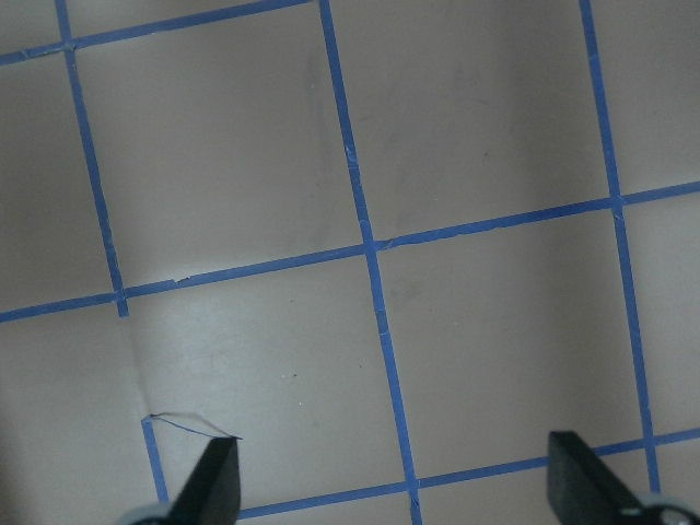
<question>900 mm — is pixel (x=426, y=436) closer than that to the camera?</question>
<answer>yes</answer>
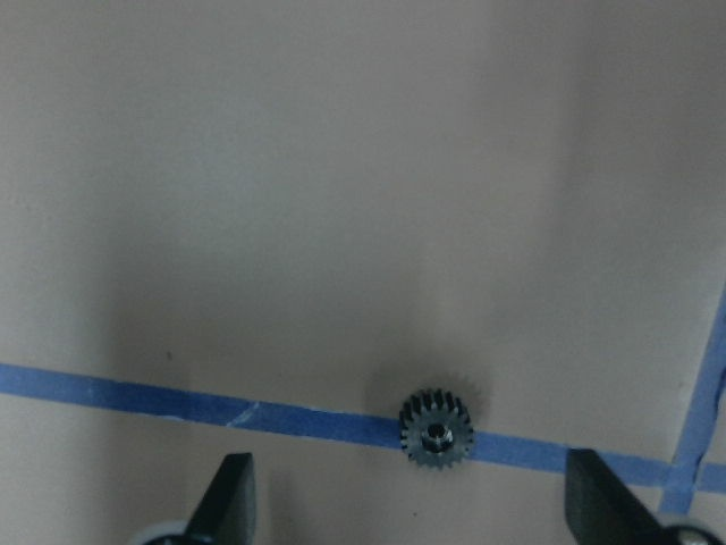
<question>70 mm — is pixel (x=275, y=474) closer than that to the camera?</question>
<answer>no</answer>
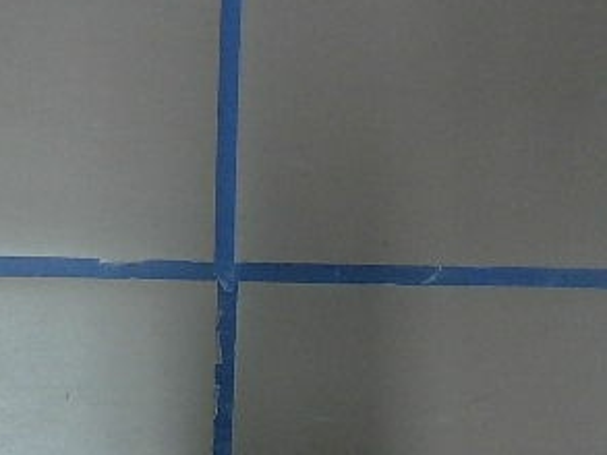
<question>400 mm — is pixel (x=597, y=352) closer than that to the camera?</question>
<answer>no</answer>
